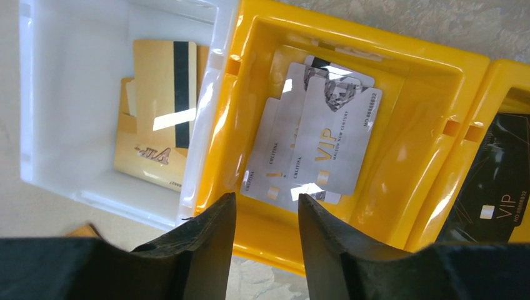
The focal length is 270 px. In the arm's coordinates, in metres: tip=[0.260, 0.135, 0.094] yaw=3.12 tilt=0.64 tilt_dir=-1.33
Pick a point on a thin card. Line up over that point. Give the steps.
Thin card: pixel (337, 118)
Spot straight below the gripper: (284, 167)
Error right in the image ~ 0.040 m
Error up in the image ~ 0.041 m
Image right, in the arm's axes = (cos(yaw), sin(yaw)) = (cos(3.12), sin(3.12)) = (-1.000, 0.022)
Image up, in the arm's axes = (-sin(yaw), cos(yaw)) = (-0.022, -1.000)
Move = error right * image right + error up * image up = 0.040 * (-1.000, 0.022) + 0.041 * (-0.022, -1.000) = (-0.041, -0.040) m
Target = tip + move = (0.260, 0.135) + (-0.041, -0.040) = (0.219, 0.095) m
Length of the move = sqrt((-0.041)**2 + (-0.040)**2) = 0.057 m
Lined up before moving (within 0.02 m)? 0.057 >= 0.02, so no
